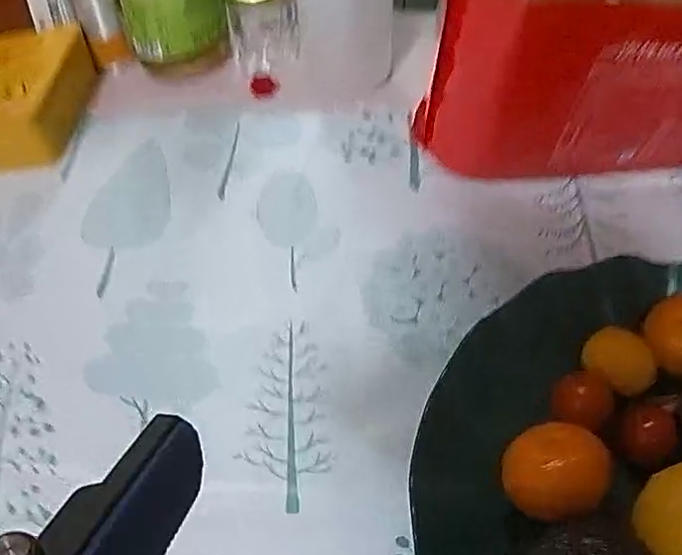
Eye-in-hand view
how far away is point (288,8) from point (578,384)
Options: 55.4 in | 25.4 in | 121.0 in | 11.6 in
11.6 in
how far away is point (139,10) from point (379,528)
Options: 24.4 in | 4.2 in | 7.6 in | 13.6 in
13.6 in
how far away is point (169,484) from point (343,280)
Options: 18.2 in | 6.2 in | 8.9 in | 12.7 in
8.9 in
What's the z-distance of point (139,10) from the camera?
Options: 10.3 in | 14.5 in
14.5 in
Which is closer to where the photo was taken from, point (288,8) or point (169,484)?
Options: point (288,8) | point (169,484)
point (169,484)
